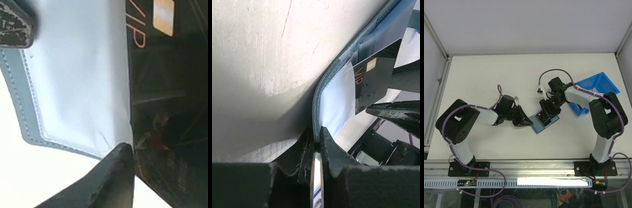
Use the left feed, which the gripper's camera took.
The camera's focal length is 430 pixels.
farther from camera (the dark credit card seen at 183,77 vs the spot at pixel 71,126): the spot at pixel 71,126
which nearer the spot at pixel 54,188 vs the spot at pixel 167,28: the spot at pixel 167,28
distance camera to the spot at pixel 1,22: 162 mm
